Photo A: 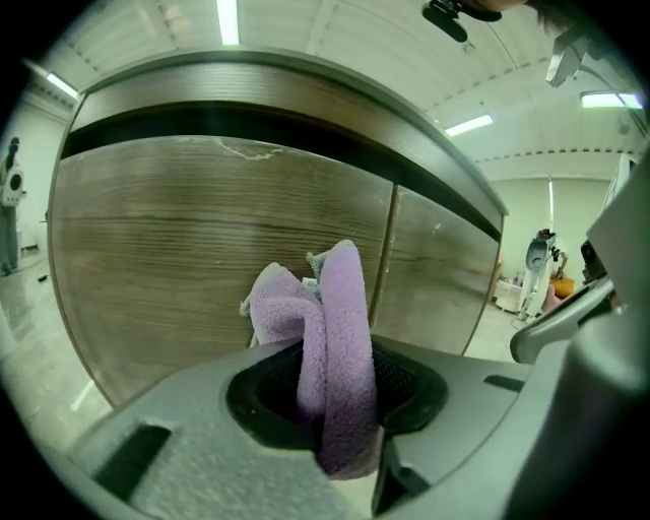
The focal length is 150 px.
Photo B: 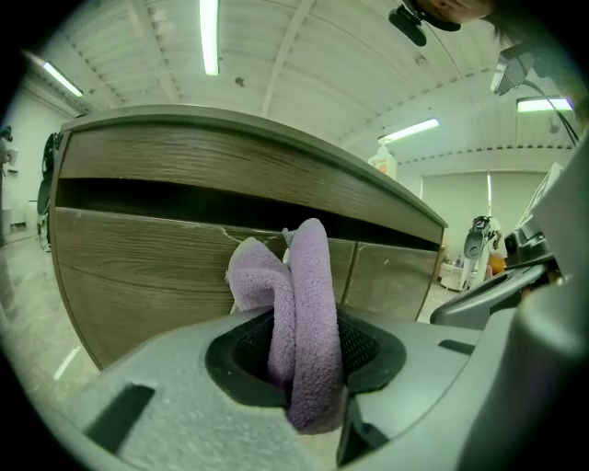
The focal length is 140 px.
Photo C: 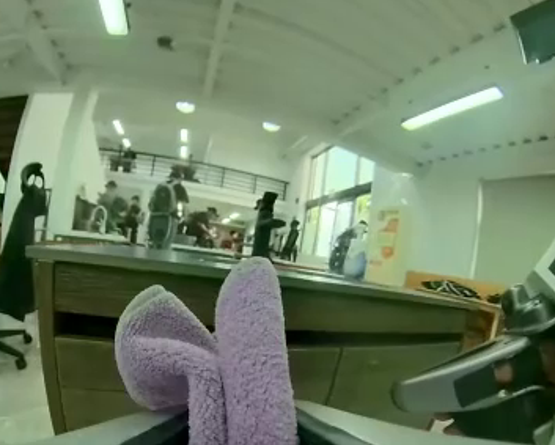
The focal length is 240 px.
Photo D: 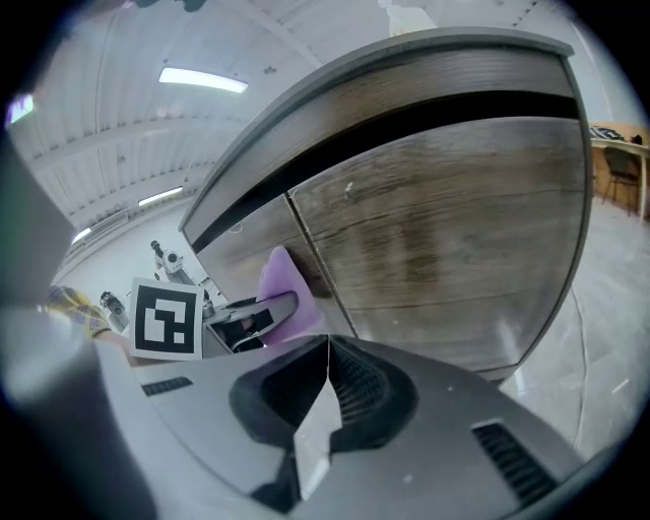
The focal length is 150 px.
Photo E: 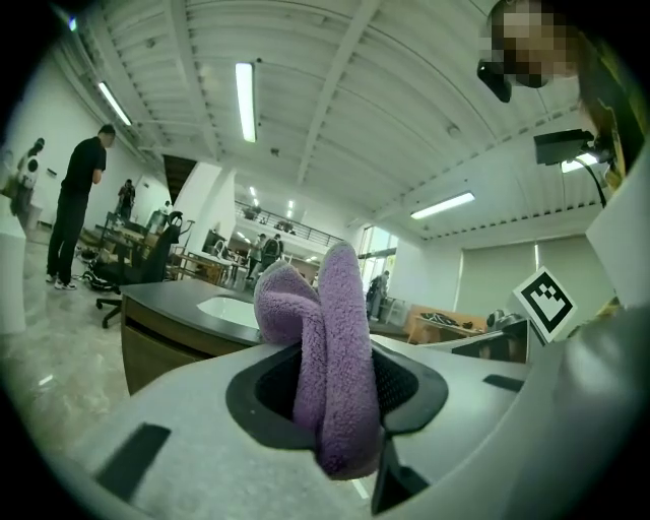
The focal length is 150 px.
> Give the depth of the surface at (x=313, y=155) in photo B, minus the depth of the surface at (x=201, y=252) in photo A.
1.5 in
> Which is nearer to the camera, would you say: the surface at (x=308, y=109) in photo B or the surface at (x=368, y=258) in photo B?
the surface at (x=368, y=258) in photo B
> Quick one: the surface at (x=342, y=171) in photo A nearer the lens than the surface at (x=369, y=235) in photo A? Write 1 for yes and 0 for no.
1
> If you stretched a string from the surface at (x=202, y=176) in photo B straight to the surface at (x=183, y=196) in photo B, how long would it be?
0.9 in
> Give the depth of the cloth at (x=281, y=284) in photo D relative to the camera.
8.3 in
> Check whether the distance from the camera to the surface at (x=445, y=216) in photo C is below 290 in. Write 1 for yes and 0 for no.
1
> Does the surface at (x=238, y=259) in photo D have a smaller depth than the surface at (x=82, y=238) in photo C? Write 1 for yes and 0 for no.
1
